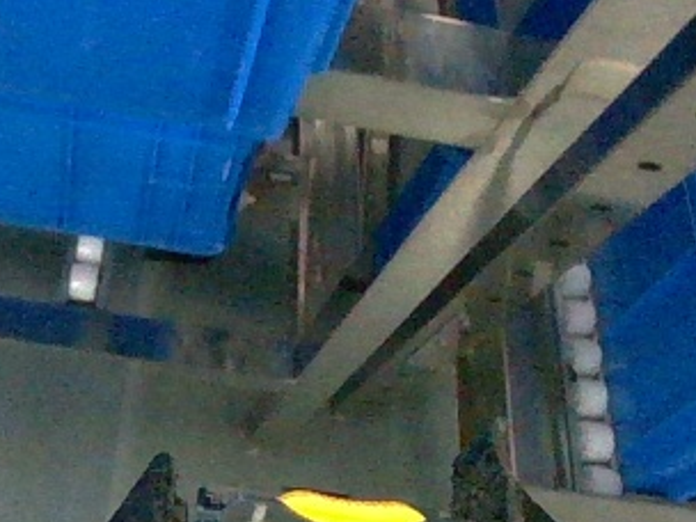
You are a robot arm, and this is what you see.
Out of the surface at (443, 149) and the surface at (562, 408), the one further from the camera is the surface at (562, 408).
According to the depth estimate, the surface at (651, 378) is 68 centimeters from the camera.
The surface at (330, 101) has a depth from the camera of 37 centimeters.
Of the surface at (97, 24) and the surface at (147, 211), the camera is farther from the surface at (147, 211).
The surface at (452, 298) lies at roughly 67 centimeters from the camera.
